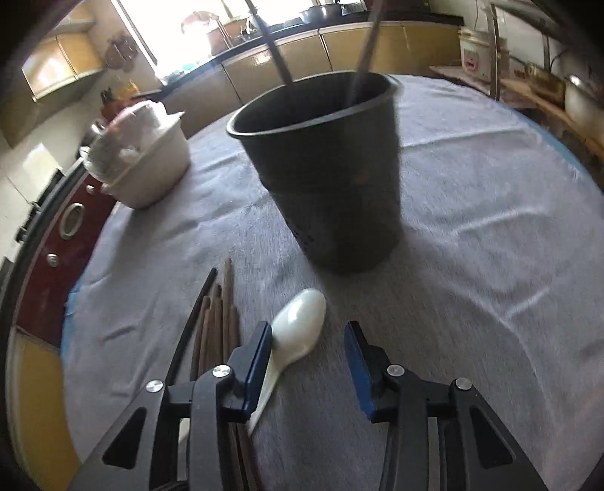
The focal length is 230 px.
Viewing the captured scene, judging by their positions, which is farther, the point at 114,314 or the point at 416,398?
the point at 114,314

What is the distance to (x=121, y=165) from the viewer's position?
0.226m

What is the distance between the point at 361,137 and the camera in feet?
0.230

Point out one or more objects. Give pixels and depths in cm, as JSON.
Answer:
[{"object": "dark utensil holder", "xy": [324, 170], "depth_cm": 8.1}]

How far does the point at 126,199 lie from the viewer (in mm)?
277

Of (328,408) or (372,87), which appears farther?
(328,408)

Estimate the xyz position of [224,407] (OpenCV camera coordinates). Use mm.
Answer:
(-28, 48, 64)

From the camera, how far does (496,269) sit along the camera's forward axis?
0.114m

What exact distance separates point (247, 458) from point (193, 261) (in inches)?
6.71

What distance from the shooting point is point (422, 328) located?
0.379 feet

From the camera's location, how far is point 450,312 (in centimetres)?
11.4

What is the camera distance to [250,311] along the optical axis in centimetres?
15.5

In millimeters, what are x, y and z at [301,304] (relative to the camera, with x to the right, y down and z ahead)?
(-3, 22, 135)

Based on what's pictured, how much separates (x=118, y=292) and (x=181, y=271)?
0.127m

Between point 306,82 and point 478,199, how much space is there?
153 millimetres

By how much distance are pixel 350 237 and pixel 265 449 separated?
0.131m

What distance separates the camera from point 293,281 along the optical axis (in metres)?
0.156

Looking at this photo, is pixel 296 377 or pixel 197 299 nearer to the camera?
pixel 296 377
